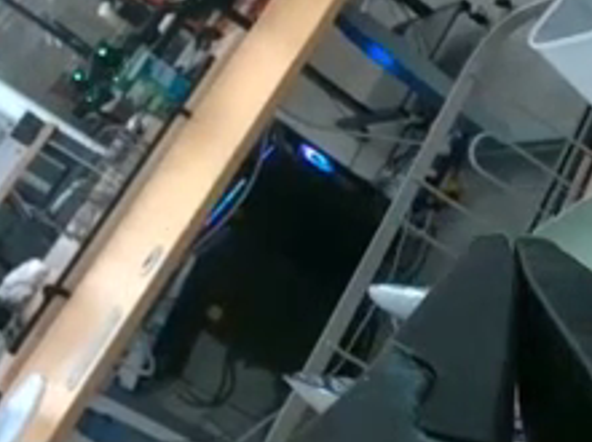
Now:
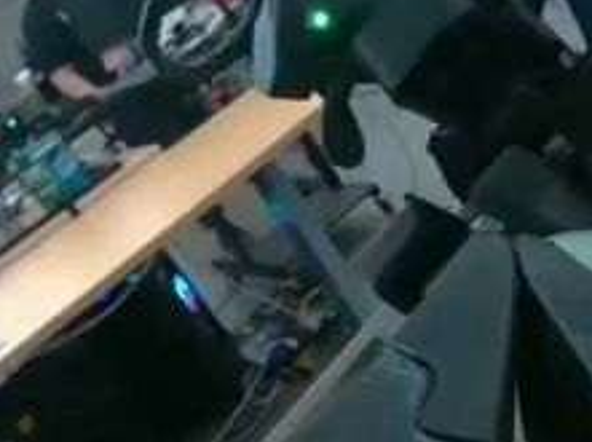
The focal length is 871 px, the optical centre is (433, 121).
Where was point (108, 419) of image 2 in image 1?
[287, 288]
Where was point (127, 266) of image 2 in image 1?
[243, 148]
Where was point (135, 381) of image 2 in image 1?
[299, 250]
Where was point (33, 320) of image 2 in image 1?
[181, 219]
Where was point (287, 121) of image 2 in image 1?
out of view
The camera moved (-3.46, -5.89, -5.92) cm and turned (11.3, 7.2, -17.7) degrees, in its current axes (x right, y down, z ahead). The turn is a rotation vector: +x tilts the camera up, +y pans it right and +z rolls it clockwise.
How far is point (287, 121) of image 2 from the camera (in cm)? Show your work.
Same point in image 1: out of view, so can't triangulate
Depth ≈ 217.2 cm
